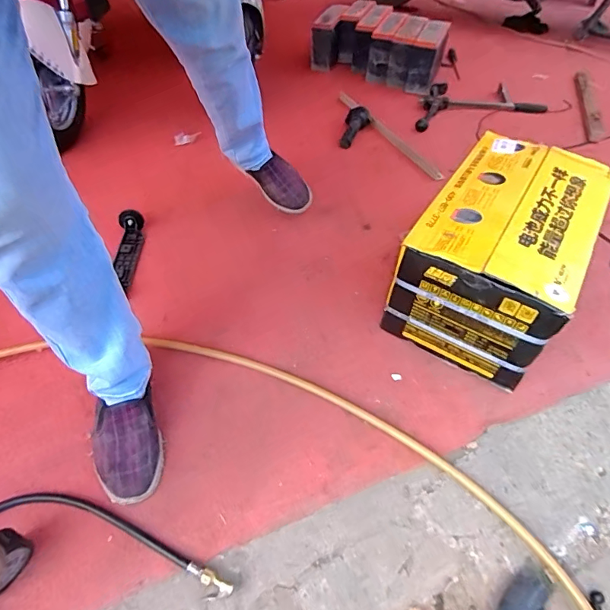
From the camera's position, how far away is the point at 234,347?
800 mm

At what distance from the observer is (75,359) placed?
1.888 feet

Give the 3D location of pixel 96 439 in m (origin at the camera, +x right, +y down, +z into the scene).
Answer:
(-0.311, 0.197, 0.641)

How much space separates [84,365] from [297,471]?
0.343 meters

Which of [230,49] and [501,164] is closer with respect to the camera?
[230,49]

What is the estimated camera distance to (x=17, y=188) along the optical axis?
35.2cm

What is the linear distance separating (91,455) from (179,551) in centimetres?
20.1

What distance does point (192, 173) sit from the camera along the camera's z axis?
4.174 ft

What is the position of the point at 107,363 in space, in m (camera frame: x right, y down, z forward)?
(-0.268, 0.078, 0.580)

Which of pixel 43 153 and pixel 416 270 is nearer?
pixel 43 153

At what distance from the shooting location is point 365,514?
0.651m

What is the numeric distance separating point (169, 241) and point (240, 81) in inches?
16.11

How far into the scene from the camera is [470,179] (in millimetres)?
821

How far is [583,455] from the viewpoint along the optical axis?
0.731 meters

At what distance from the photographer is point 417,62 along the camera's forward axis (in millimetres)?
1574

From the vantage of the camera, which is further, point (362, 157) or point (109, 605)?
point (362, 157)

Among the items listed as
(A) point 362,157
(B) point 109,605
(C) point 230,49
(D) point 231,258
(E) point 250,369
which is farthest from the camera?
(A) point 362,157

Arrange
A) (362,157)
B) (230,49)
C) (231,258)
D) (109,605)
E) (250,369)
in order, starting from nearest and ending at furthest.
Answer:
(109,605) → (230,49) → (250,369) → (231,258) → (362,157)

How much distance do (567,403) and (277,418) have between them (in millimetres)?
485

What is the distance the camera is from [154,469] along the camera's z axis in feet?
2.112

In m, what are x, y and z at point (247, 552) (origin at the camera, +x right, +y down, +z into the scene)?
(-0.080, 0.330, 0.607)

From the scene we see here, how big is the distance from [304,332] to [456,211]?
0.337m

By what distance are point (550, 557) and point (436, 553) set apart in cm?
14.0
